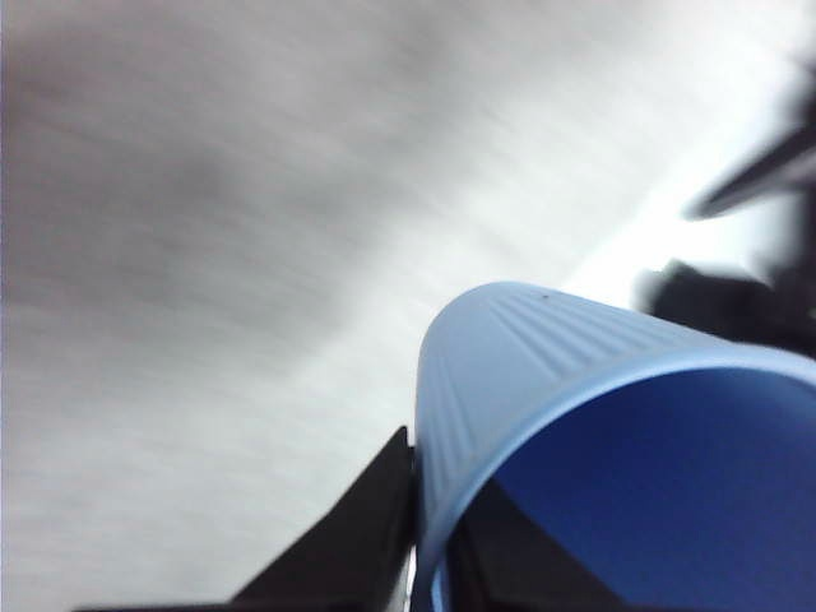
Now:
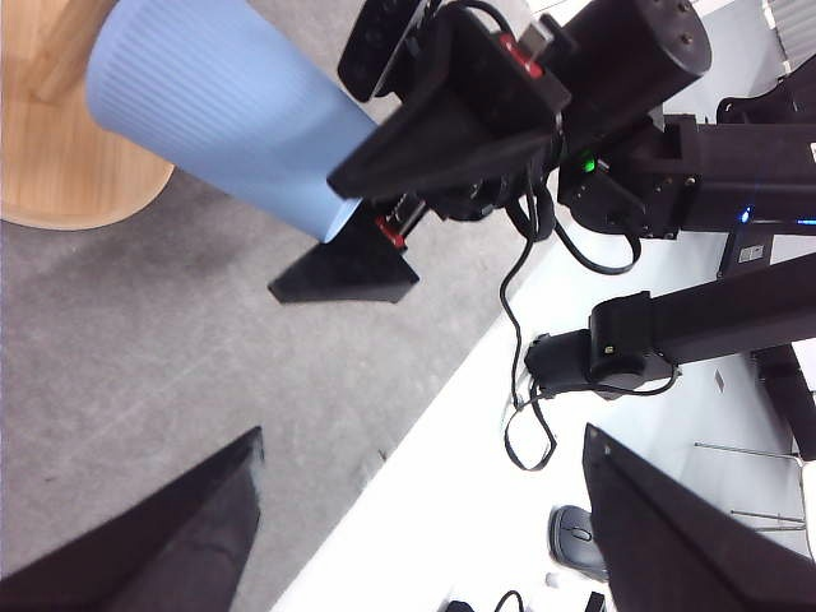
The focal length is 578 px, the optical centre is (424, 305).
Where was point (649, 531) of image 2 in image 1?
on the gripper
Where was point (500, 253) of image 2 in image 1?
[650, 118]
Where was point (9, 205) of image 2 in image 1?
out of view
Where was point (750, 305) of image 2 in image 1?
out of view
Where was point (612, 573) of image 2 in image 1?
on the gripper
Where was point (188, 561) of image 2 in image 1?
on the gripper
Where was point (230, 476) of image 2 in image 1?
on the gripper
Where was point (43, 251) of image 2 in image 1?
out of view
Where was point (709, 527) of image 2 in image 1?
on the gripper
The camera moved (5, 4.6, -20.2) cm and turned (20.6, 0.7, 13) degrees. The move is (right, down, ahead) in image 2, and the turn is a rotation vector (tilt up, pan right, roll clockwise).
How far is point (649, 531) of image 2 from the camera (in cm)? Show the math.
Same point in image 1: it moves with the camera, so can't triangulate
Depth by eye ≈ 9.2 cm
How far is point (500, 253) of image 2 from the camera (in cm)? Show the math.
Same point in image 1: (650, 118)
Lens distortion: small
With the camera's turn undone = (650, 118) rotated by (-20.6, -0.7, -13) degrees = (606, 289)
Disparity in x = 606 - 500 = 106 px
Pixels from centre = 606 - 424 = 182 px
Depth = (focal length * move right - pixels from centre * move ahead) / disparity = (578 * 5 - 182 * (-20.2)) / 106 = (2890 - (-3676.4)) / 106 = 6566.4 / 106 = 61.9 cm
